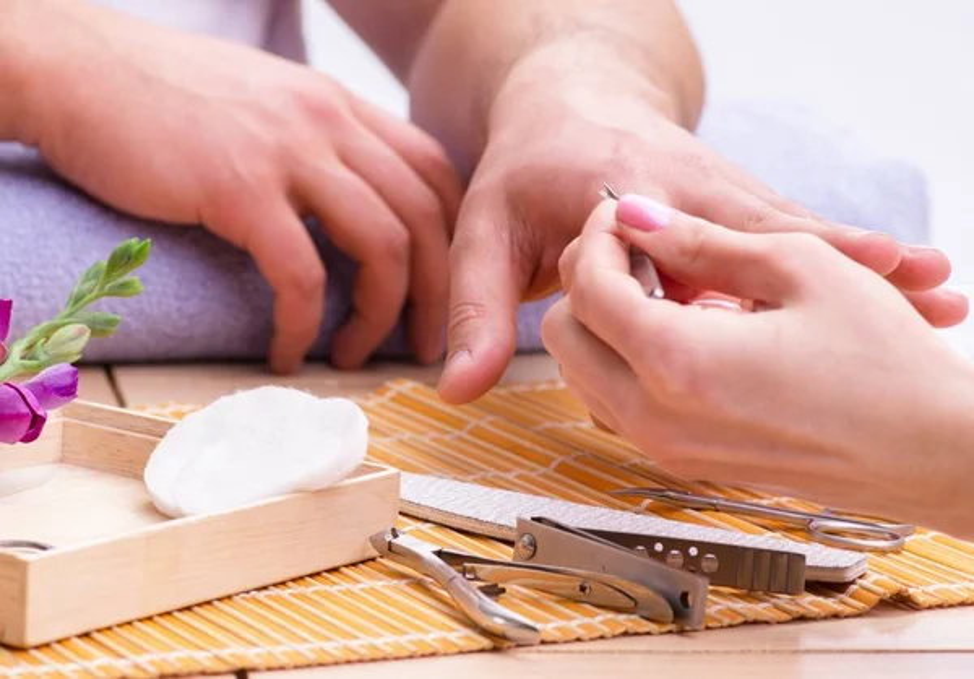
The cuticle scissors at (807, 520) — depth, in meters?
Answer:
0.657 meters.
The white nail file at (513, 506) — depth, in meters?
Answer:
0.650 meters.
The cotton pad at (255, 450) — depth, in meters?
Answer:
0.600 meters.
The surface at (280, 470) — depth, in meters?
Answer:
0.589 meters.
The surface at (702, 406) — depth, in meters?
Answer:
0.548 meters.
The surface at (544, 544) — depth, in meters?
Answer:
0.599 meters.
